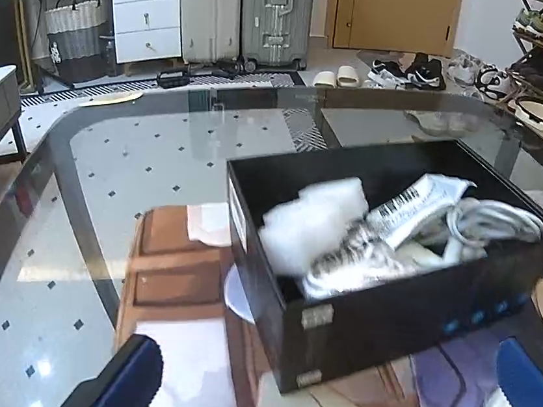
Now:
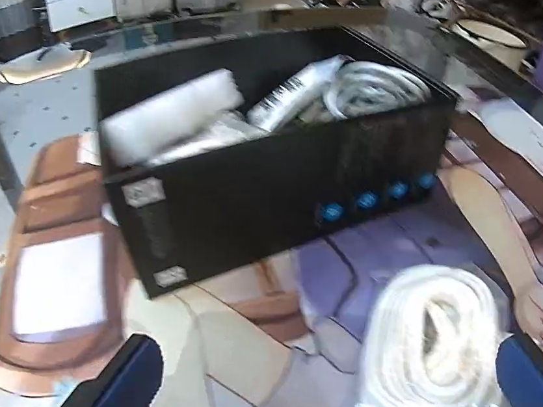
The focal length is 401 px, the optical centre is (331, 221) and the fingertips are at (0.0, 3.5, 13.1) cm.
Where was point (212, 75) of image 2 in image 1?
[345, 184]
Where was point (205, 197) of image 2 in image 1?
[360, 319]
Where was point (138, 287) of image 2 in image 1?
[269, 381]
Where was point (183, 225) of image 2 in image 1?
[335, 340]
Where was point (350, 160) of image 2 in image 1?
[477, 290]
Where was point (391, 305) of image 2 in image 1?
out of view
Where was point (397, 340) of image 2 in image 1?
out of view
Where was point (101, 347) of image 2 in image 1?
out of view
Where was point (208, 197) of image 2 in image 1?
[367, 320]
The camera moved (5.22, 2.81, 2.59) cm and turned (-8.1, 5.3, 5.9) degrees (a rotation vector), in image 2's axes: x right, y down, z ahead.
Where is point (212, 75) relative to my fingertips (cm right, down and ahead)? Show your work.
Match in image 1: (345, 184)
Lens distortion: too large to triangulate
Estimated depth ≈ 21.4 cm
Right of the camera ≈ -6.9 cm
Down from the camera ≈ -8.4 cm
Offset = (right, down, depth) - fingertips = (-6.9, -8.4, 21.4) - (0.0, 3.5, 13.1) = (-6.9, -11.9, 8.3) cm
Is that point where the fingertips would close? no
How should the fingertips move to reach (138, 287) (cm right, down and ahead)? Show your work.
Match in image 1: (269, 381)
Lens distortion: too large to triangulate
Estimated depth ≈ 18.2 cm
Right of the camera ≈ -9.7 cm
Down from the camera ≈ 3.3 cm
Offset = (right, down, depth) - fingertips = (-9.7, 3.3, 18.2) - (0.0, 3.5, 13.1) = (-9.7, -0.2, 5.1) cm
Is that point where the fingertips would close? no
